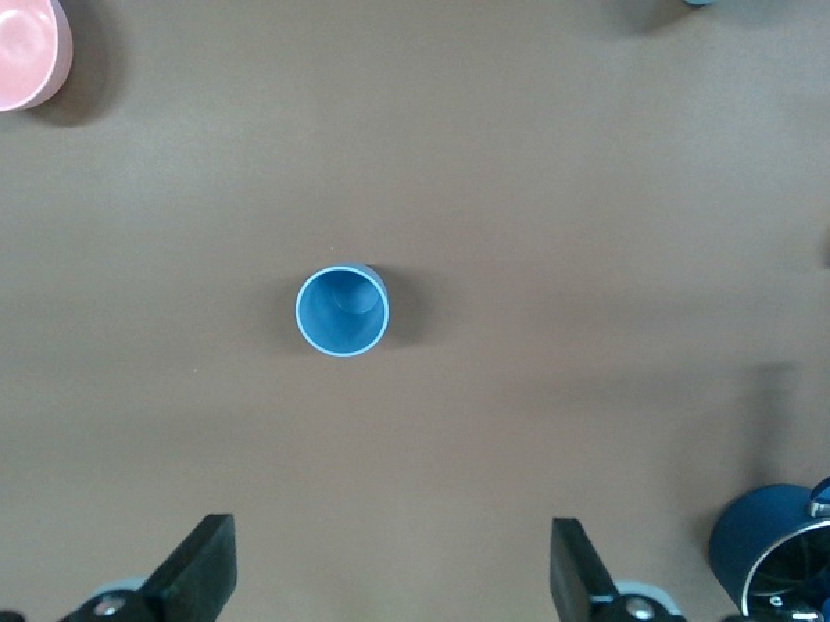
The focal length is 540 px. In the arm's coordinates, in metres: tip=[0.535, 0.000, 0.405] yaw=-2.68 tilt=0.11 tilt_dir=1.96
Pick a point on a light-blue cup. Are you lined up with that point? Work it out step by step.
Light-blue cup: at (342, 306)
Going straight down, the gripper lands at: (422, 304)
Gap right in the image: about -0.084 m
Gap up in the image: about 0.000 m
Image right, in the arm's axes = (cos(yaw), sin(yaw)) = (cos(-2.68), sin(-2.68)) = (-0.895, -0.445)
Image up, in the arm's axes = (-sin(yaw), cos(yaw)) = (0.445, -0.895)
Move = gap right * image right + gap up * image up = -0.084 * (-0.895, -0.445) + 0.000 * (0.445, -0.895) = (0.075, 0.037) m
New position = tip + move = (0.535, 0.000) + (0.075, 0.037) = (0.610, 0.037) m
Distance to move = sqrt(0.075^2 + 0.037^2) = 0.084 m
Lined up (within 0.02 m)? 0.084 >= 0.02, so no
